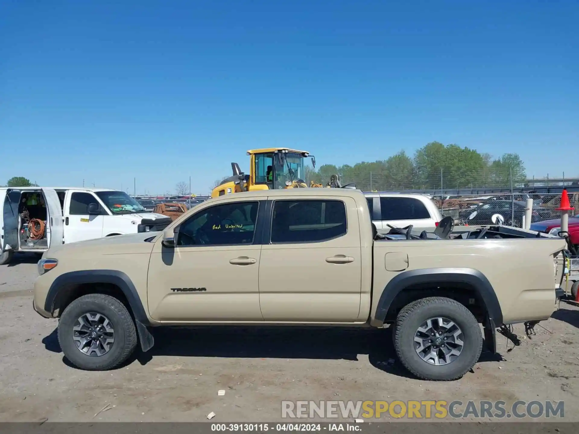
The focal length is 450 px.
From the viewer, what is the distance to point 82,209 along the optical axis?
38.0ft

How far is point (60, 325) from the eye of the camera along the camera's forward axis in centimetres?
476

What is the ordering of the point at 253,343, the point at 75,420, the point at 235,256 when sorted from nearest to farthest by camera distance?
the point at 75,420
the point at 235,256
the point at 253,343

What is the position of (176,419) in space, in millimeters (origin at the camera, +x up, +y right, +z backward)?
(-1712, -959, -3777)

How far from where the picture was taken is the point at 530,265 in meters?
4.26

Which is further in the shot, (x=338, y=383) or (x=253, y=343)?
(x=253, y=343)

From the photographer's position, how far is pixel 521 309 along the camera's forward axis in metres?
4.29

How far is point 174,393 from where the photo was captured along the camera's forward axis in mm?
4250

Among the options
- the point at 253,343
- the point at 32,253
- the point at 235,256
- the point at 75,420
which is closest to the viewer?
the point at 75,420

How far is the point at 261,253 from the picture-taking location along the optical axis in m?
4.50

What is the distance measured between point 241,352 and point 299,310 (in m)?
1.26

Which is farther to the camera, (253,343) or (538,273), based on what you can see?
(253,343)

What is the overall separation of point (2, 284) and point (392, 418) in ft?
30.1

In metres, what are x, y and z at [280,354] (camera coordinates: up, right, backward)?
(-1.60, -0.11, -5.20)

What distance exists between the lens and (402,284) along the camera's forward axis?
4297 mm

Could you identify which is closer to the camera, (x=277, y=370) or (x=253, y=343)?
(x=277, y=370)

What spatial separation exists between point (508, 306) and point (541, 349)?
4.95 feet

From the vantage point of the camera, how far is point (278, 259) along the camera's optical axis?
14.6ft

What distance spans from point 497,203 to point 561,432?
48.9 ft

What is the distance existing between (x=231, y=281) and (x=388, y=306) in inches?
61.9

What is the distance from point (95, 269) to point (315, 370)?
2.54 metres

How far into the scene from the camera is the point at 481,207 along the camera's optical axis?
16234 mm

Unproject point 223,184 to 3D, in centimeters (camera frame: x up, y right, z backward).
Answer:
(110, -226, -1528)
